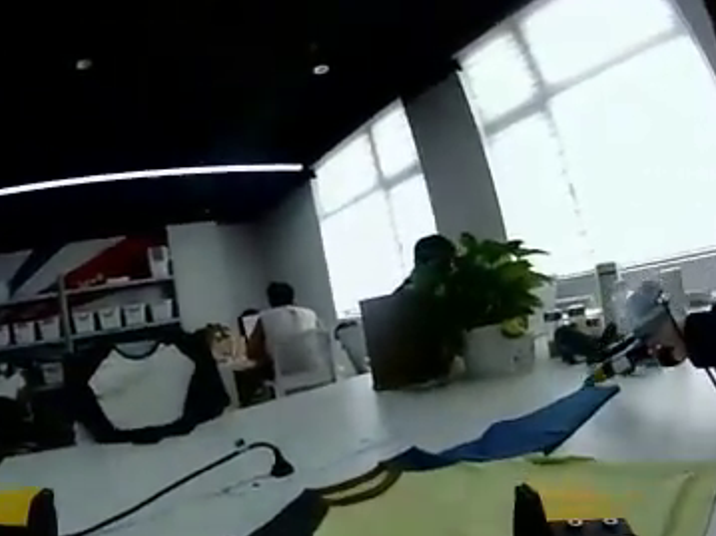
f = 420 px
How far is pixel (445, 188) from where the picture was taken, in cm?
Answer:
I'd estimate 317.1 cm.
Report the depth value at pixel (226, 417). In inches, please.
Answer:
It's roughly 41.3 in from the lens.
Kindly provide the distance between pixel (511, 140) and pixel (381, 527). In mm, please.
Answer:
Straight line: 2792 mm.
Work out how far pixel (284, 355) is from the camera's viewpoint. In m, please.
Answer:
I'd estimate 2.892 m.
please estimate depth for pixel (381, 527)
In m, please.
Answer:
Close to 0.371 m.
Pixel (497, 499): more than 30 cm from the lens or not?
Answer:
yes
